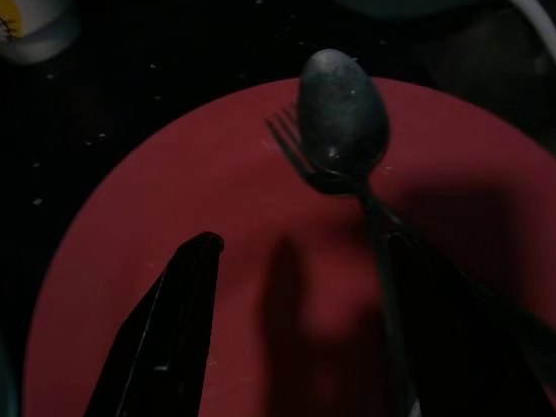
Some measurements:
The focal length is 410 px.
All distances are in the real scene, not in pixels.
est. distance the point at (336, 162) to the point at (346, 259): 42 mm
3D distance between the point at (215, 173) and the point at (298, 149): 42 mm
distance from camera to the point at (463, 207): 162 mm
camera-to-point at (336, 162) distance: 178 mm
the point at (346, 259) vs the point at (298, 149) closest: the point at (346, 259)
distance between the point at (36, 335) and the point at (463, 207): 171 mm
